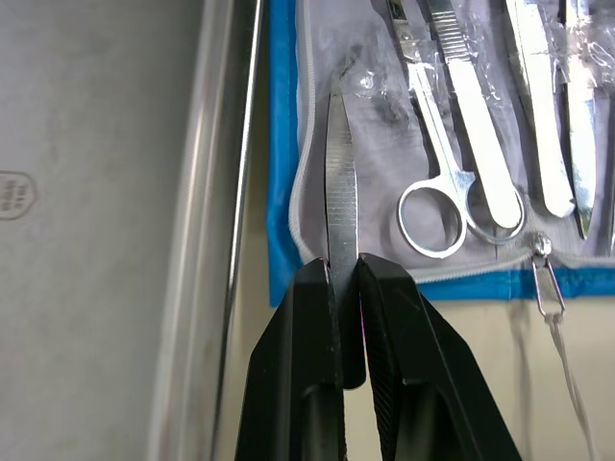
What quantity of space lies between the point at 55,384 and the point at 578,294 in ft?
0.625

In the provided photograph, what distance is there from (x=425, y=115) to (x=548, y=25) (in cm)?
5.8

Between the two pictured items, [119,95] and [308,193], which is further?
[119,95]

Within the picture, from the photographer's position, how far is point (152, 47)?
0.165 metres

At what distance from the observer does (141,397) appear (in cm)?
13.8

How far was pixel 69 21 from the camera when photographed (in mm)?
170

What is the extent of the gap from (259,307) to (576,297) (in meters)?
0.108

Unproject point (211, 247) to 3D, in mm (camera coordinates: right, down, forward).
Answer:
(-37, 7, 144)

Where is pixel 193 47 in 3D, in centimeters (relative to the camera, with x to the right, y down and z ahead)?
(-5.0, -7.9, 16.4)

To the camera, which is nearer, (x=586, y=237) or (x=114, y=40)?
(x=586, y=237)

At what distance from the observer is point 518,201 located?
128 mm

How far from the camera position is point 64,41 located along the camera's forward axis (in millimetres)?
168

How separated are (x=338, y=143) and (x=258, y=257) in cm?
5.4

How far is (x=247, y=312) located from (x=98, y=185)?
3.24 inches

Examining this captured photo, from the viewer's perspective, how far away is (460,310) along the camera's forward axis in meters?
0.129

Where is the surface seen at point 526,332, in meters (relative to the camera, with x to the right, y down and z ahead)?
(0.074, 0.035, 0.128)

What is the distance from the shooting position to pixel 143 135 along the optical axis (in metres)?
0.158

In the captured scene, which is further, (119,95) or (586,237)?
(119,95)

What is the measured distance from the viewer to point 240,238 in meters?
0.141

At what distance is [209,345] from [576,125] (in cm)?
15.0

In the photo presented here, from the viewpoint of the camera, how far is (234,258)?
0.139 meters
